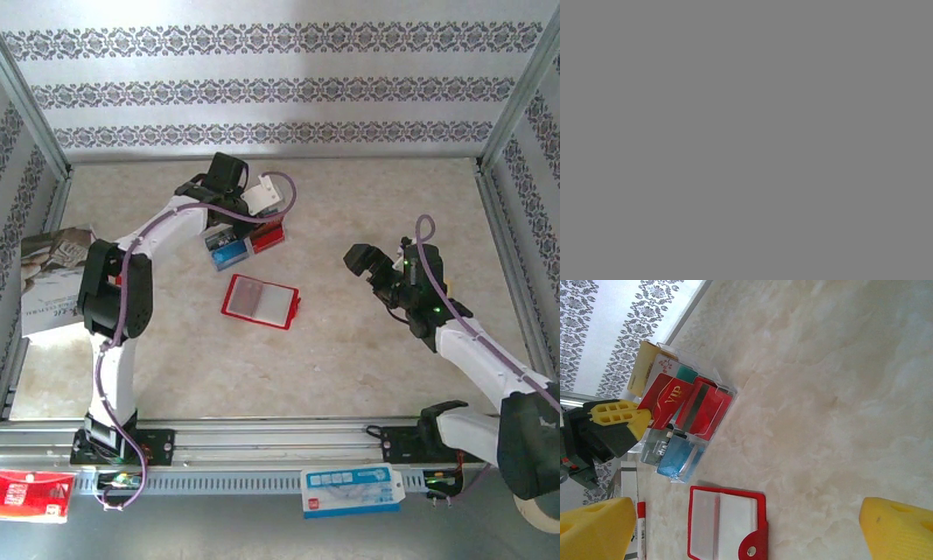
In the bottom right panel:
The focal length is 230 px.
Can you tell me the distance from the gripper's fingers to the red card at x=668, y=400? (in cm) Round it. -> 24 cm
